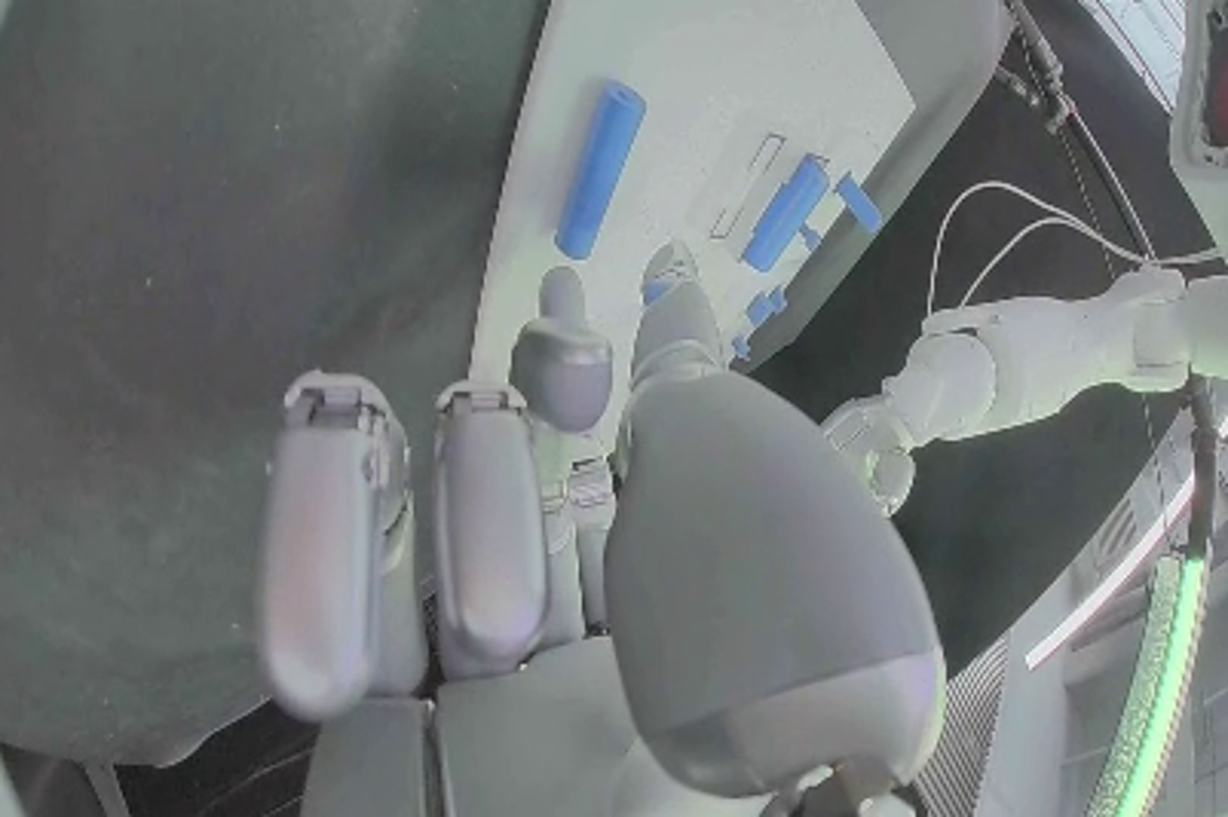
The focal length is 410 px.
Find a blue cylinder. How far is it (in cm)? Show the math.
Location: (620, 111)
Edge pixels: (565, 253), (628, 90)
Size in the image = sqrt((628 - 565)^2 + (253 - 90)^2) = 175 px
True size: about 5.0 cm
Distance = focal length * true size / size in the image = 410 * 5.0 / 175 = 11.7 cm
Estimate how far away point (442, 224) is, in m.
0.118
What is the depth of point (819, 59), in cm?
17.2
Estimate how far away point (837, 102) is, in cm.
21.2
